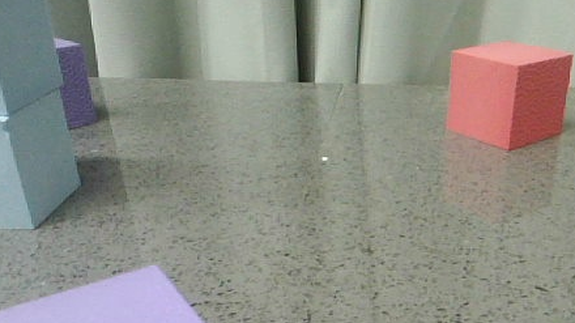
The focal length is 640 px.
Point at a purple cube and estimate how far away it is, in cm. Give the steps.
Location: (75, 93)
Opposite edges: (65, 41), (83, 124)
Apparent span = √((83 - 65)² + (124 - 41)²) = 85 px
True span ≈ 6.1 cm
Depth = focal length × true span / apparent span = 640 × 6.1 / 85 = 45.9 cm
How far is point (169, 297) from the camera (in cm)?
17.7
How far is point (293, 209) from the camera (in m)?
0.37
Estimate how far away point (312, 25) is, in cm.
61.0
